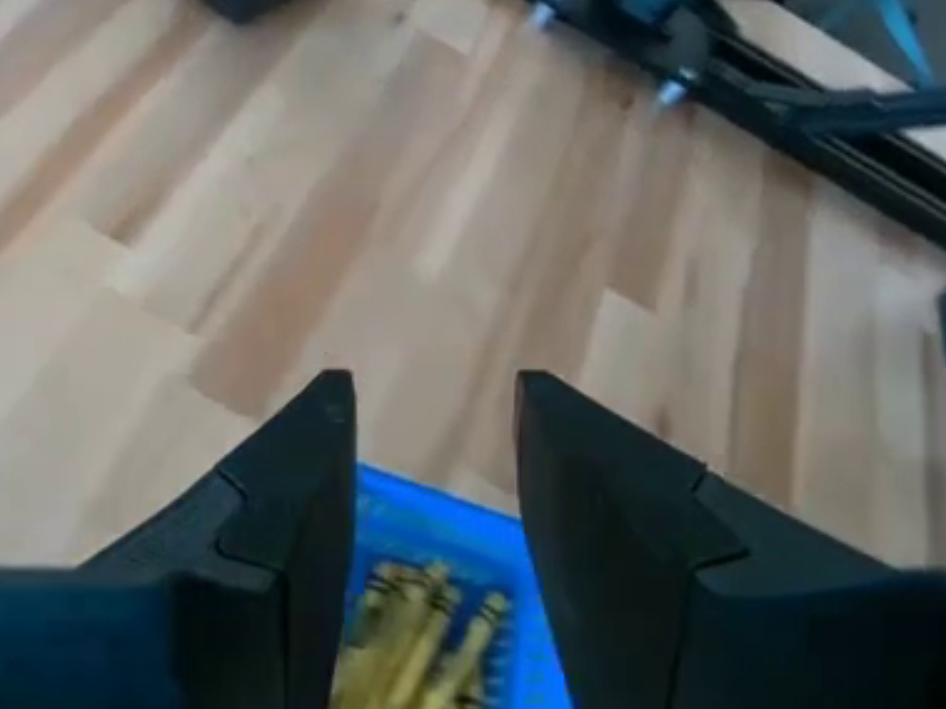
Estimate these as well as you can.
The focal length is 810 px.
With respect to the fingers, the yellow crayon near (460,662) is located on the right.
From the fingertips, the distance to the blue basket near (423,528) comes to 8.6 inches.
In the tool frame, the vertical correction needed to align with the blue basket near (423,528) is 5.7 inches down.
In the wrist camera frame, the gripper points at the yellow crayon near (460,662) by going down.
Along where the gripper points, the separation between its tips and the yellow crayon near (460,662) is 5.8 inches.
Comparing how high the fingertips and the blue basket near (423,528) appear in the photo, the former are higher.
